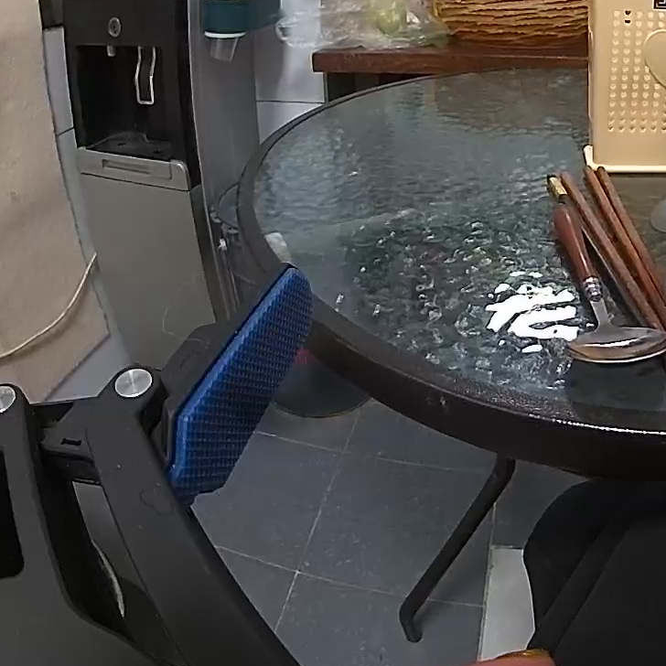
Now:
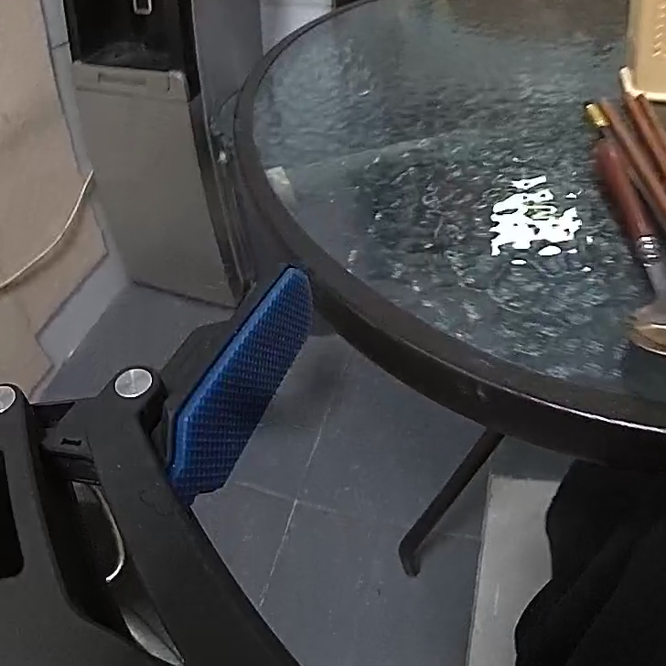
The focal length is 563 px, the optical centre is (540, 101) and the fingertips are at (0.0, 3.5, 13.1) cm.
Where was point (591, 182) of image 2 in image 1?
[548, 240]
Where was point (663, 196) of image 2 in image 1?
[612, 248]
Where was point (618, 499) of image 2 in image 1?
[588, 532]
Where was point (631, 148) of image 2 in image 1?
[586, 211]
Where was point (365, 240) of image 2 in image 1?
[351, 288]
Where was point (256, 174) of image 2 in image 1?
[257, 239]
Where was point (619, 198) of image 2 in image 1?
[571, 250]
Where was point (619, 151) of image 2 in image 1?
[575, 214]
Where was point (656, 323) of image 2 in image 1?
[593, 342]
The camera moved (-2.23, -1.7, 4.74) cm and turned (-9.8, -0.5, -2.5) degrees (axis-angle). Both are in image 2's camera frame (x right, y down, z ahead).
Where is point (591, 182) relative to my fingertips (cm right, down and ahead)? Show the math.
Match in image 1: (548, 240)
Lens distortion: small
With the camera's turn undone = (548, 240) rotated by (9.8, 0.5, 2.5) degrees = (549, 141)
Shift in x = 549 - 591 = -42 px
Pixels from centre = 549 - 540 = 9 px
Depth = (focal length · move right - pixels from centre · move ahead) / shift = (563 · (-2.23) - 9 · 4.74) / (-42) = (-1255.49 - 42.66) / (-42) = -1298.15 / (-42) = 30.9 cm
Right of the camera = (x - centre x) · depth / focal length = (591 - 540) · 30.9 / 563 = 2.8 cm
Down from the camera = (y - centre y) · depth / focal length = (182 - 101) · 30.9 / 563 = 4.4 cm
From the fingertips = (right, down, depth) - fingertips = (2.8, 4.4, 30.9) - (0.0, 3.5, 13.1) = (2.8, 0.9, 17.8) cm
Would closing now pinch that exact spot? no
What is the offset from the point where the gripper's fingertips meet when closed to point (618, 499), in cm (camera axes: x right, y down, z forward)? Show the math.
Match in image 1: (588, 532)
Lens distortion: too large to triangulate
Depth ≈ 25.8 cm
Right of the camera ≈ 4.4 cm
Down from the camera ≈ 22.6 cm
From the fingertips = (right, down, depth) - fingertips = (4.4, 22.6, 25.8) - (0.0, 3.5, 13.1) = (4.4, 19.1, 12.7) cm
Would closing now pinch that exact spot? no
